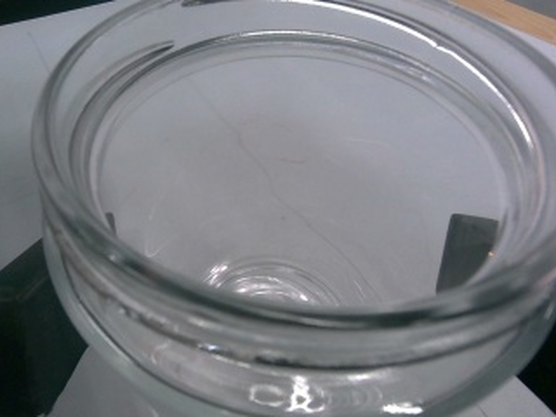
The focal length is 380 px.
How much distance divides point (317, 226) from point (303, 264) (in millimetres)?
22

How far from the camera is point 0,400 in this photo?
0.060 m

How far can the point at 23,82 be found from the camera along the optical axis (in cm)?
29.7

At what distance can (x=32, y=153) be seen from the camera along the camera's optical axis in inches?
9.67

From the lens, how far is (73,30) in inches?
13.91

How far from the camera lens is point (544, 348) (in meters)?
0.076

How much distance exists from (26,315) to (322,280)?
0.144 metres

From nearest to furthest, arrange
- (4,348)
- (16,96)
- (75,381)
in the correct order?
(4,348) < (75,381) < (16,96)

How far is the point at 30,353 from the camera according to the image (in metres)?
0.059

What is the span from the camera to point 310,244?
0.196 metres

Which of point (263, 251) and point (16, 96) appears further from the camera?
point (16, 96)

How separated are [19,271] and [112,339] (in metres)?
0.020

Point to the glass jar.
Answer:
(311,235)

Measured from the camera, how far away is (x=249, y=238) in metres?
0.191

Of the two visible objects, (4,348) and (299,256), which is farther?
(299,256)

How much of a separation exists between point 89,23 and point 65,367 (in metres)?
0.394

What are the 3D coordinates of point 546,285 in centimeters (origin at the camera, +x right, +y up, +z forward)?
(4.8, -1.4, 7.2)

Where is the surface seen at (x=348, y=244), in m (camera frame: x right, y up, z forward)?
(0.036, -0.018, 0.198)
